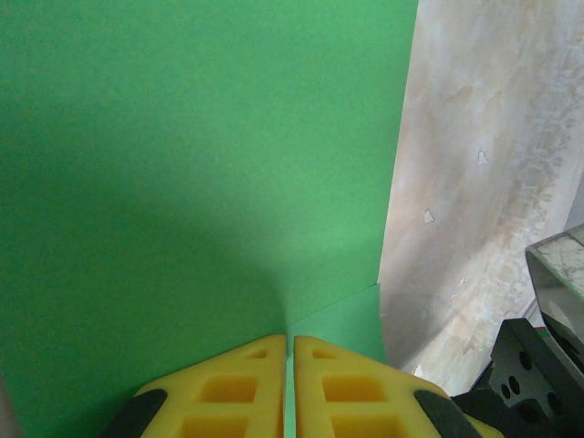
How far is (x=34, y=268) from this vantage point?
0.049 m

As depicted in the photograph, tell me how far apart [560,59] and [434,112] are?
172 millimetres

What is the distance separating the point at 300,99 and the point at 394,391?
5.9 cm

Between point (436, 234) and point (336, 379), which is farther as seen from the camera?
point (436, 234)

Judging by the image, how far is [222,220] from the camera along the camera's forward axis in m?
0.070

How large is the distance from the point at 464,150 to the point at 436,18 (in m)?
0.061

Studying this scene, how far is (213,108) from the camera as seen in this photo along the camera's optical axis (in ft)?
0.201

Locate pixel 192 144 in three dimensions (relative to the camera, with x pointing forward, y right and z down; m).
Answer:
(0.060, -0.016, -0.013)

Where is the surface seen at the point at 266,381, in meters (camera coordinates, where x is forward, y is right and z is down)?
(0.067, -0.004, 0.030)

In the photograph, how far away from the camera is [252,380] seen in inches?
2.78

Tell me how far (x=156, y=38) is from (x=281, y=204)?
0.041 meters

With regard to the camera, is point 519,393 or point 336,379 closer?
point 336,379

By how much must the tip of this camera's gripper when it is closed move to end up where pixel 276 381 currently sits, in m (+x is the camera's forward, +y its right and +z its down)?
(-0.026, -0.003, -0.004)

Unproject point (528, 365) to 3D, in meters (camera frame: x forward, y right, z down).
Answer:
(0.131, 0.090, 0.053)

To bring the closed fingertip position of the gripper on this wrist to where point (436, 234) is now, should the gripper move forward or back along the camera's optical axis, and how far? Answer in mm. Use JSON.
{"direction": "forward", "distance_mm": 59}

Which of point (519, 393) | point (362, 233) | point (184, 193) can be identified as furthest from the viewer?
point (519, 393)

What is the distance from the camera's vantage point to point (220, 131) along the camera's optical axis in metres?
0.063

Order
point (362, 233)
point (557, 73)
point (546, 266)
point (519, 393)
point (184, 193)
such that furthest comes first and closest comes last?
point (557, 73), point (519, 393), point (362, 233), point (546, 266), point (184, 193)

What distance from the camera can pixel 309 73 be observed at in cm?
7.5

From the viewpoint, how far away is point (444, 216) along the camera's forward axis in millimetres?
154

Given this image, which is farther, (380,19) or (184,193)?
(380,19)

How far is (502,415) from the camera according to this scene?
0.117 m

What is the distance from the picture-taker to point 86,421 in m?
0.061

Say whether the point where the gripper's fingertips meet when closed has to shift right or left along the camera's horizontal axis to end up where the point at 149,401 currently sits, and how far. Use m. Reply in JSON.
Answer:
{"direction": "left", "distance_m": 0.024}

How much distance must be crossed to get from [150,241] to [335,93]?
5.2 cm

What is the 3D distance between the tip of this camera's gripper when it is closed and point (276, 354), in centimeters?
1.6

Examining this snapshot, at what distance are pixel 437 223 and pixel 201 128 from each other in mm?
119
